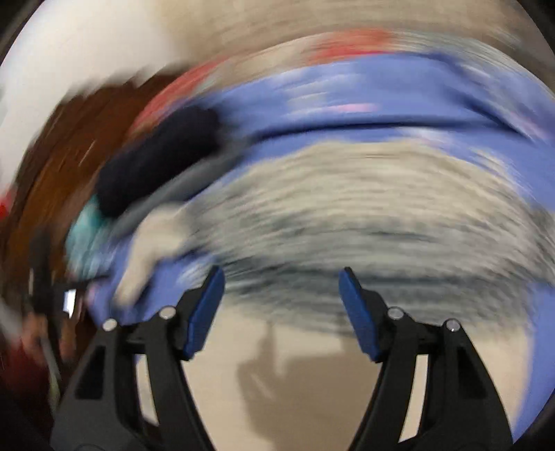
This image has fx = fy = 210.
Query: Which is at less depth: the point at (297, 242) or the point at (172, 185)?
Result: The point at (297, 242) is nearer the lens.
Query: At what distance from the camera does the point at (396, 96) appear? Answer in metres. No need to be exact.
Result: About 0.38 meters from the camera.
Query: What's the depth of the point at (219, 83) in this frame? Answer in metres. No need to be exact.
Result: Roughly 0.64 meters from the viewpoint.
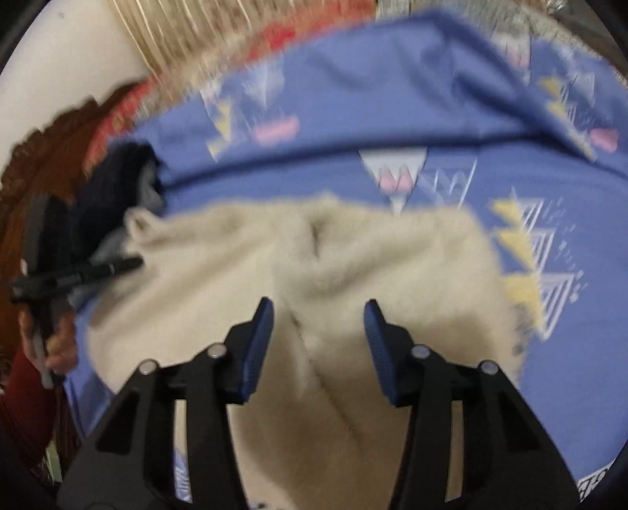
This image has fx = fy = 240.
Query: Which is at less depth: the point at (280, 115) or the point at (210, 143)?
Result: The point at (280, 115) is nearer the lens.
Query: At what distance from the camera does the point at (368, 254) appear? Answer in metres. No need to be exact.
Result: About 0.14 meters from the camera.
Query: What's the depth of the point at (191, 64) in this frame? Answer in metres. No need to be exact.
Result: Roughly 0.44 meters from the viewpoint.
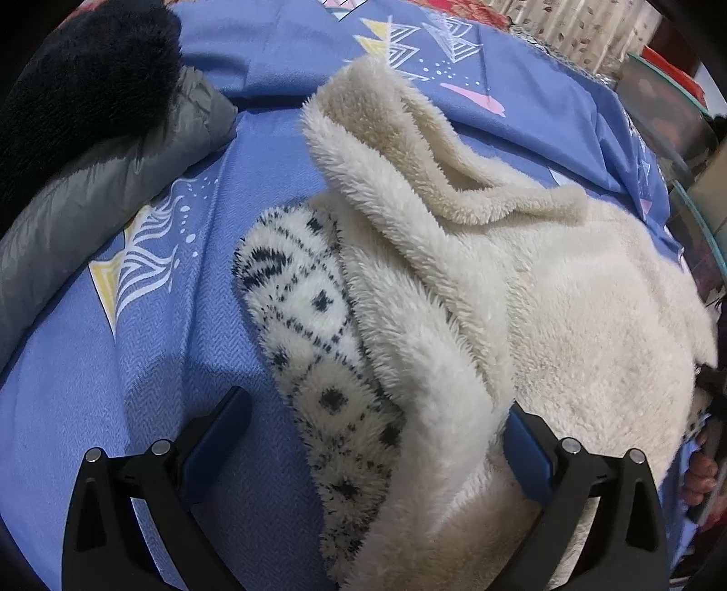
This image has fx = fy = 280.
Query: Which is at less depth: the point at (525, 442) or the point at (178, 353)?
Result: The point at (525, 442) is nearer the lens.
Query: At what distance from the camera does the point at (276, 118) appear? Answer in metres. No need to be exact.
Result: About 0.20 meters from the camera.
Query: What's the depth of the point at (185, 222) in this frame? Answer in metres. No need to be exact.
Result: Roughly 0.13 meters from the viewpoint.
